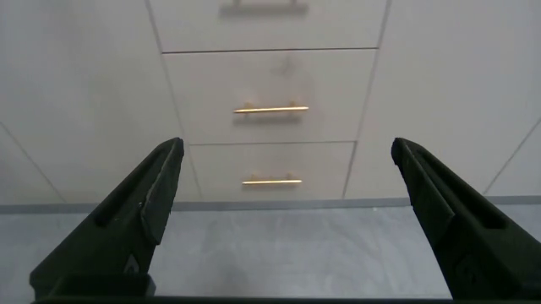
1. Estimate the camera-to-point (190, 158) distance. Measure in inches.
26 inches
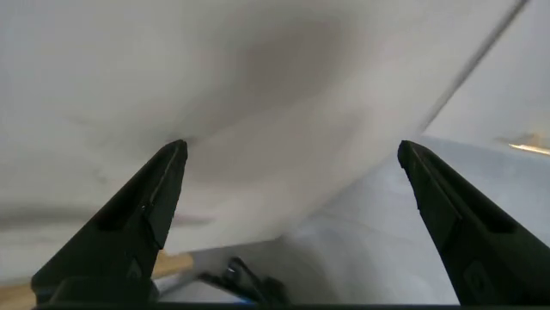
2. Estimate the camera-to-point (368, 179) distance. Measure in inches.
27 inches
